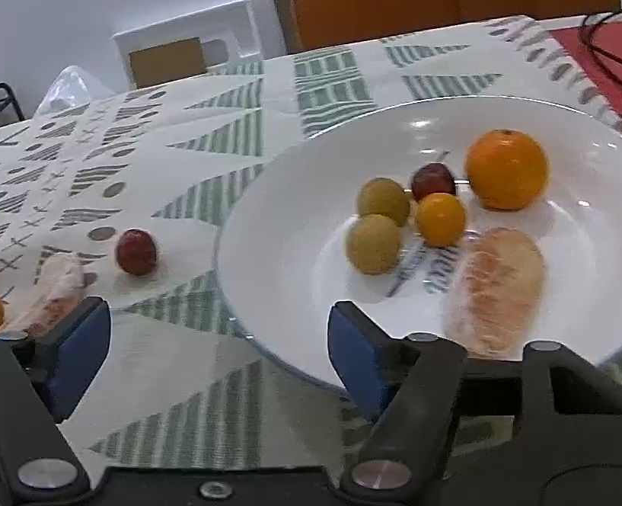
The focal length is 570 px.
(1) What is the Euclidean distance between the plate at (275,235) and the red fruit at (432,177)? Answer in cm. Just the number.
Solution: 8.3
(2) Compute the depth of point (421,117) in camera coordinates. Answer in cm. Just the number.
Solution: 31.5
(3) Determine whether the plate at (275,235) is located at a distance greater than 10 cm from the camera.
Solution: yes
